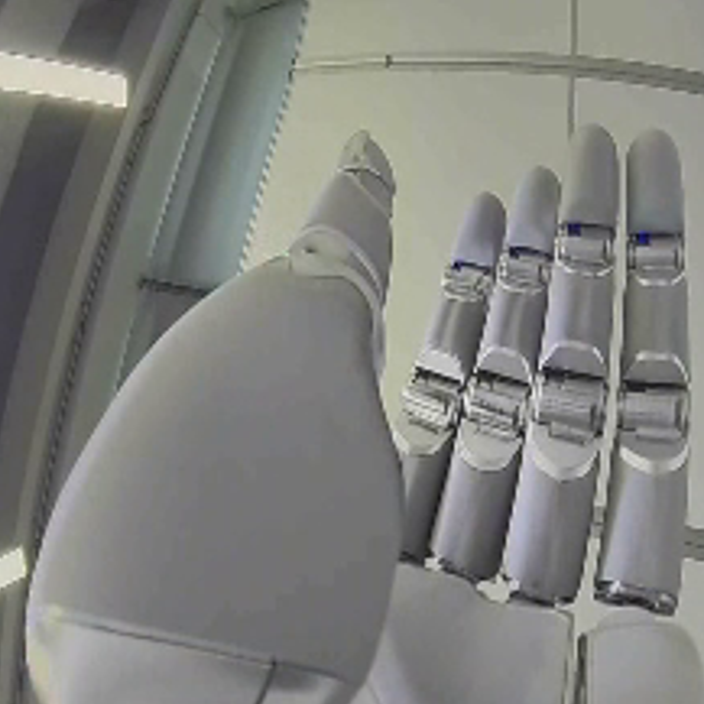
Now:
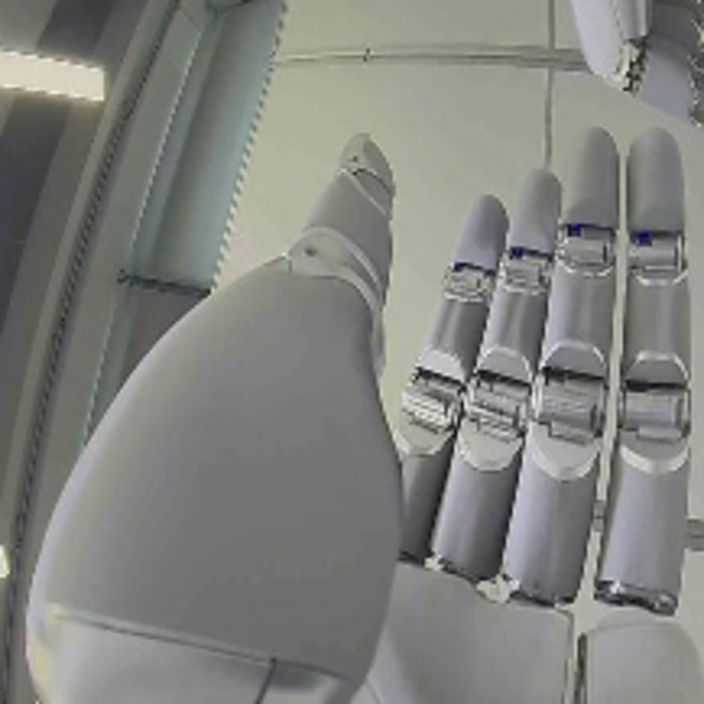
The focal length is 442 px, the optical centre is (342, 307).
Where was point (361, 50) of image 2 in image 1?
[382, 57]
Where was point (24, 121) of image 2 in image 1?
[46, 126]
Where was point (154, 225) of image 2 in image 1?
[174, 230]
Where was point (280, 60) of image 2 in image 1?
[300, 66]
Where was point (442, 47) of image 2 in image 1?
[463, 54]
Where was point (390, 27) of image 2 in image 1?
[411, 34]
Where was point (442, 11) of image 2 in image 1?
[463, 18]
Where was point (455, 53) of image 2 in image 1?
[476, 60]
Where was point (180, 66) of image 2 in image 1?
[199, 72]
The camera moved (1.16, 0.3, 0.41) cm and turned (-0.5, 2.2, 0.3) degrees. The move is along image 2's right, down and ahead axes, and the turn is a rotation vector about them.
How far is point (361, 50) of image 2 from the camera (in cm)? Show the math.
In image 1: (382, 57)
Lens distortion: too large to triangulate
Depth by eye ~ 116.4 cm
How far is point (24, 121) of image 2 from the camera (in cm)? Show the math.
In image 1: (46, 126)
Lens distortion: too large to triangulate
Depth by eye ~ 149.5 cm
